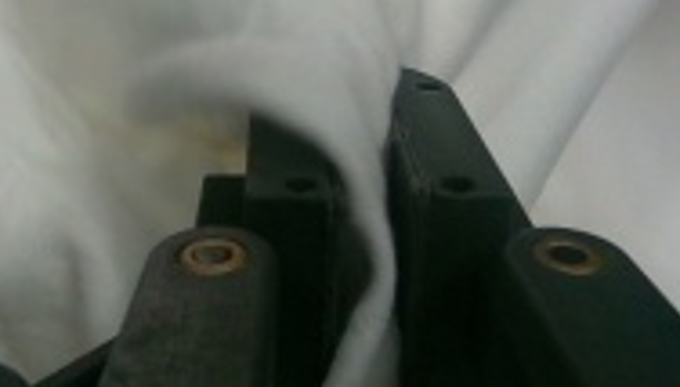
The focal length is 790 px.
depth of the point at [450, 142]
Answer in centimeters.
8.9
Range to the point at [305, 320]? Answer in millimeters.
84
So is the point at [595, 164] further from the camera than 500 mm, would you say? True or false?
false
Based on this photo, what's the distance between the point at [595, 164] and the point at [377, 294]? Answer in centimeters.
20.0
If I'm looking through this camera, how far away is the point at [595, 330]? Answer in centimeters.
6.6
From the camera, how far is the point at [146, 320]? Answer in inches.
2.6
